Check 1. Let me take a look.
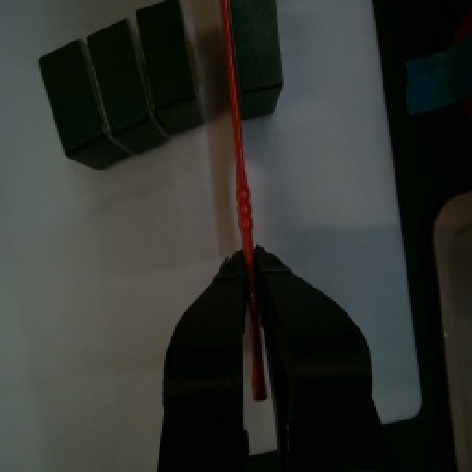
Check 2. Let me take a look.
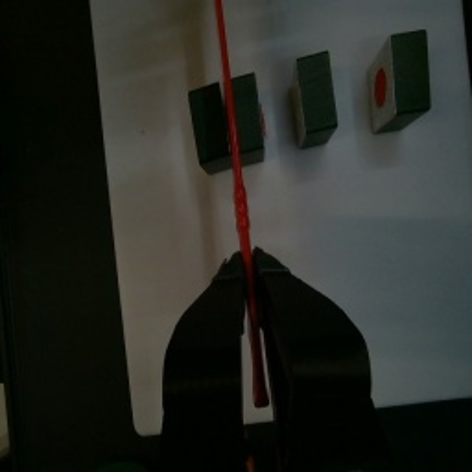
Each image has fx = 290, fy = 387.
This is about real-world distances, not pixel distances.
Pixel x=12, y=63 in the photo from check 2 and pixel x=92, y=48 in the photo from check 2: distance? around 69 mm
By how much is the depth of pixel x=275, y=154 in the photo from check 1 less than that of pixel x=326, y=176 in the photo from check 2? 43 mm
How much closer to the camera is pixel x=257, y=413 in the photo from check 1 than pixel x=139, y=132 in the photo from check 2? 55 mm
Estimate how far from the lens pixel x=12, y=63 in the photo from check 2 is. around 233 mm
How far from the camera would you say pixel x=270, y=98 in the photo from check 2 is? around 211 mm
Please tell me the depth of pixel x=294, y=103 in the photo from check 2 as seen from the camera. around 203 mm
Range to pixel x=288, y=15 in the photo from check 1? around 162 mm
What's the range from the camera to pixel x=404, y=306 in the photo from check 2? around 202 mm
